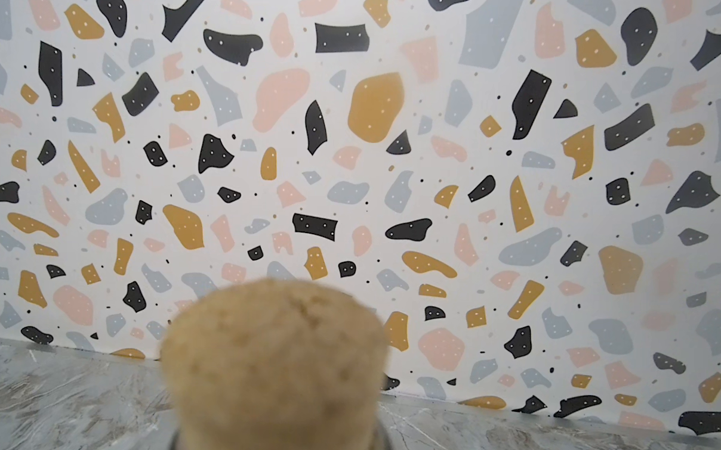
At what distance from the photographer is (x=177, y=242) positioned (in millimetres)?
461

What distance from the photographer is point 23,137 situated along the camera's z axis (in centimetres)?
40.4

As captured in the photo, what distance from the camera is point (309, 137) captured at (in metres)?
0.44

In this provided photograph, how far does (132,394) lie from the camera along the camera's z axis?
1.406ft

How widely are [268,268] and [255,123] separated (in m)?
0.16

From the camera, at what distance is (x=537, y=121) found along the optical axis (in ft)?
1.50

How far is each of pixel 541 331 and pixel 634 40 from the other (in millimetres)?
296

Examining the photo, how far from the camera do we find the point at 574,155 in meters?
0.47

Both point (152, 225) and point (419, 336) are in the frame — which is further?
point (419, 336)

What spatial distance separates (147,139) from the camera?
42.2 cm

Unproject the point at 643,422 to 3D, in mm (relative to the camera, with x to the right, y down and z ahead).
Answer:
(352, 242, 579)

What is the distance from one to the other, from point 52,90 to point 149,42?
12.4 centimetres

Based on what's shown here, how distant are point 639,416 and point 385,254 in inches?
15.31

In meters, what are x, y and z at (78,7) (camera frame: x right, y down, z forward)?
(-0.289, -0.209, 0.378)

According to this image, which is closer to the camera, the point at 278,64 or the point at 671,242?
the point at 278,64

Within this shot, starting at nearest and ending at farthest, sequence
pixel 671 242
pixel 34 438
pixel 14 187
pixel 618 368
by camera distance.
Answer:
pixel 34 438, pixel 14 187, pixel 671 242, pixel 618 368

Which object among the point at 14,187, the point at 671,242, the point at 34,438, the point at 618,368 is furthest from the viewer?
the point at 618,368

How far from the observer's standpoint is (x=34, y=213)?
0.43 meters

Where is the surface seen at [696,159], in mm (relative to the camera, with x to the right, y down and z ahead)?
(322, -57, 481)

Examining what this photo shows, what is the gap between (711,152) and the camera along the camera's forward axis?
0.48 metres

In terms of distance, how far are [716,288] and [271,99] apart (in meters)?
0.53

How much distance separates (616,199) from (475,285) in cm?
16.0

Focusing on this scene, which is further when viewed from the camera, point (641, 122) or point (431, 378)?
point (431, 378)
